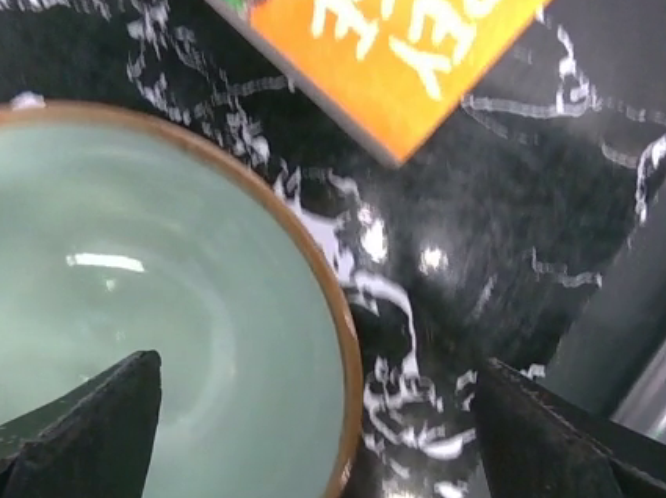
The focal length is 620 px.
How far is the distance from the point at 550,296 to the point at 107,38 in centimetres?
15.4

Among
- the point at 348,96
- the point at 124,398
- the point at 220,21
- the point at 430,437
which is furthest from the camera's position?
the point at 430,437

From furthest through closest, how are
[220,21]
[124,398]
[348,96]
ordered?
[220,21] → [348,96] → [124,398]

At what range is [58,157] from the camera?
0.13m

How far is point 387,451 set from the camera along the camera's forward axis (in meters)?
0.20

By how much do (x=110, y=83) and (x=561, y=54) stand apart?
0.13 m

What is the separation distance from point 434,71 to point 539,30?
4.8 cm

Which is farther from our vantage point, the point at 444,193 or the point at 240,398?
the point at 444,193

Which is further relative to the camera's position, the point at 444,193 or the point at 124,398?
the point at 444,193

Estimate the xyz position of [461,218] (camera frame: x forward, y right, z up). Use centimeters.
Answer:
(19.0, 3.9, 0.9)

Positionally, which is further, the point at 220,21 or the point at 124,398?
the point at 220,21

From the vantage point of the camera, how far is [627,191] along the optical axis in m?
0.19

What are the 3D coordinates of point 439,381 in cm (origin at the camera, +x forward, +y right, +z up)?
(19.6, 3.4, -4.3)

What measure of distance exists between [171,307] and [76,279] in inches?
1.03

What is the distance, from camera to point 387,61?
0.511ft

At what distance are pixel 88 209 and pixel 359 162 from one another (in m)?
0.08

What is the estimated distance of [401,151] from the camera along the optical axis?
15.5cm

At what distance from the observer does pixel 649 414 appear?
0.665 ft

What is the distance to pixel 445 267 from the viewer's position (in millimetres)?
192

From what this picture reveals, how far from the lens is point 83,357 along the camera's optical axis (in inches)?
6.64

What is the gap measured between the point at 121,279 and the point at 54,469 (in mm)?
82

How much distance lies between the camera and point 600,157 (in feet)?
0.62

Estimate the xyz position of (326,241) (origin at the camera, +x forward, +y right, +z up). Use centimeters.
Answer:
(18.9, -0.2, 0.2)
